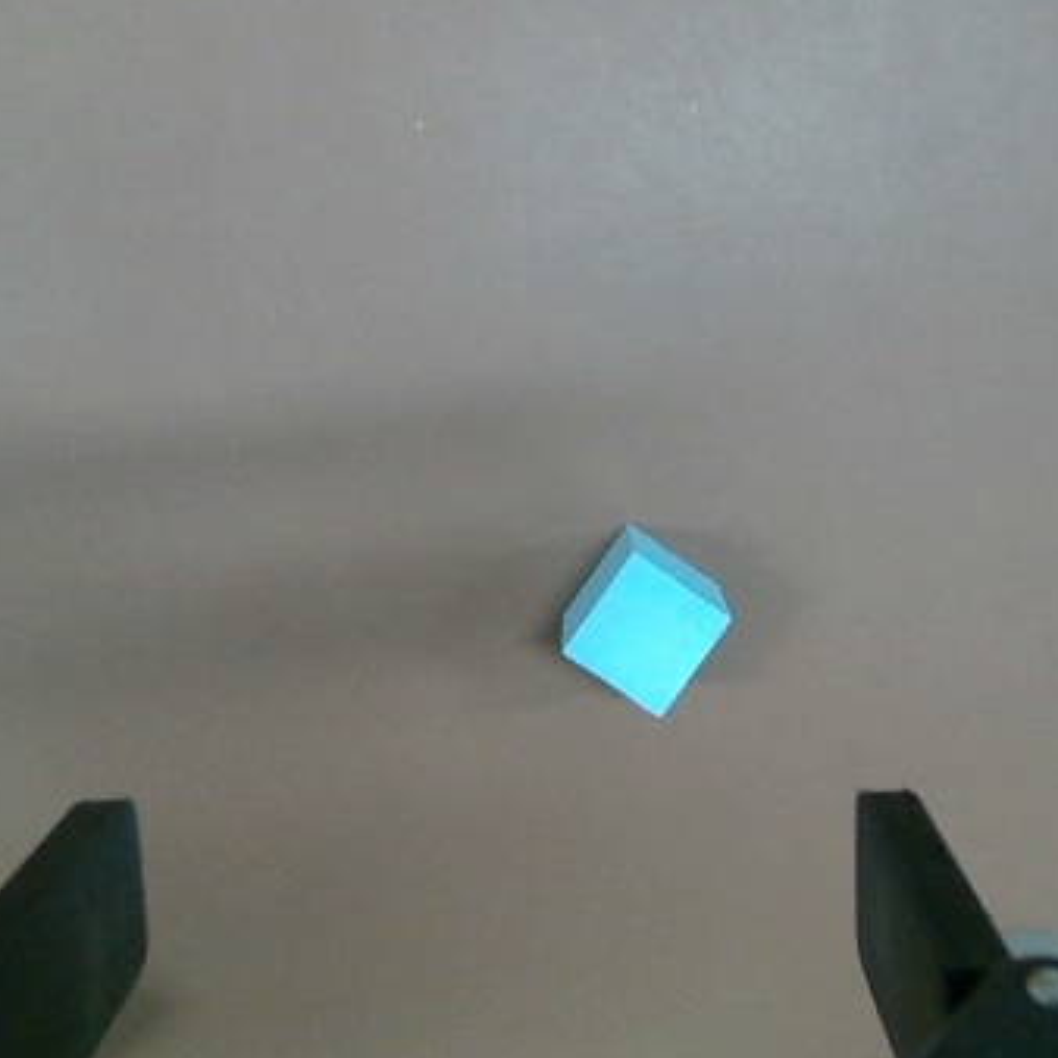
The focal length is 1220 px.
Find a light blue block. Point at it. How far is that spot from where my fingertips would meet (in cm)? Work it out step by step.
Where the fingertips would meet: pixel (503, 809), depth ≈ 16.4 cm
Light blue block: pixel (649, 615), depth ≈ 58.2 cm
Ahead = object depth - fingertip depth = 58.2 - 16.4 = 41.8 cm
Right of the fingertips ≈ 4.2 cm
Down from the fingertips ≈ 5.9 cm
Distance = √(ahead² + right² + down²) = √(41.8² + 4.2² + 5.9²) = 42.4 cm
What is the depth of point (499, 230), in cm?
61.7
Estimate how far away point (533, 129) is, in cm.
61.2
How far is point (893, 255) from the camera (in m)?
0.622
